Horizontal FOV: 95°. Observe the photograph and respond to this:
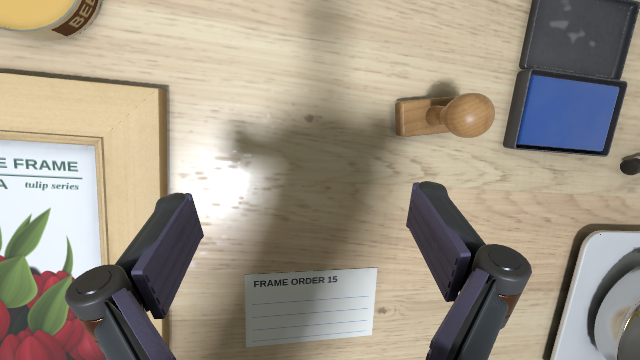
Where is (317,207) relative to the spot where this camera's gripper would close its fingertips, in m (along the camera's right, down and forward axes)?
(0.005, 0.012, 0.134)

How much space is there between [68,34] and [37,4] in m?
0.021

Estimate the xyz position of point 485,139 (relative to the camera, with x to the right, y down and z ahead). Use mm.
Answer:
(159, -39, 285)

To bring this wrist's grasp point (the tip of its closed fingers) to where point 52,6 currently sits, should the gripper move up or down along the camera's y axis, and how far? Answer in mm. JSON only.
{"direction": "up", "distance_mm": 124}

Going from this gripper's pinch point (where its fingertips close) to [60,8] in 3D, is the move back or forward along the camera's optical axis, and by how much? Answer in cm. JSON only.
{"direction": "forward", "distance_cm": 5.4}

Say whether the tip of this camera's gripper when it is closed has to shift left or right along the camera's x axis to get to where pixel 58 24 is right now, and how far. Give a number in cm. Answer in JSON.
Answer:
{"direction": "left", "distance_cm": 16.1}

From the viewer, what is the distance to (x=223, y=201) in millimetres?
253

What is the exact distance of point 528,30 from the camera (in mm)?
265

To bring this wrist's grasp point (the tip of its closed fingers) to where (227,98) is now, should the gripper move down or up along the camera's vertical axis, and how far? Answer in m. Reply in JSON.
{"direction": "up", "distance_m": 0.079}

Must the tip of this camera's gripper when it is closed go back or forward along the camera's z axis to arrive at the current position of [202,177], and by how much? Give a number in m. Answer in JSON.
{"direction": "forward", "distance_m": 0.111}

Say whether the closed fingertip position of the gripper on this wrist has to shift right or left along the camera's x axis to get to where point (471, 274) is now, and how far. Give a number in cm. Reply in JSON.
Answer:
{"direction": "right", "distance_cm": 5.3}

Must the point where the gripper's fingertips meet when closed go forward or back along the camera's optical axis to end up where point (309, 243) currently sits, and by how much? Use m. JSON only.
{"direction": "forward", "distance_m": 0.139}

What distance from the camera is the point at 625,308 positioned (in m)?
0.292

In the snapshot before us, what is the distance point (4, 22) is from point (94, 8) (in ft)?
0.165

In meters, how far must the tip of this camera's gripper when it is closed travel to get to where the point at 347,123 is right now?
0.141

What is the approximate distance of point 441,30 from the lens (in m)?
0.256

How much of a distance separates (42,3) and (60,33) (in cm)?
1.8

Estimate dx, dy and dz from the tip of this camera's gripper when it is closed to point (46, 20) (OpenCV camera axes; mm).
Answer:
(-168, -115, 54)

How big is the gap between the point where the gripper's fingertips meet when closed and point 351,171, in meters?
0.138

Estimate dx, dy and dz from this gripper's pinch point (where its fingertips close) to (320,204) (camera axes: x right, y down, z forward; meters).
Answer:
(0.007, 0.009, 0.133)
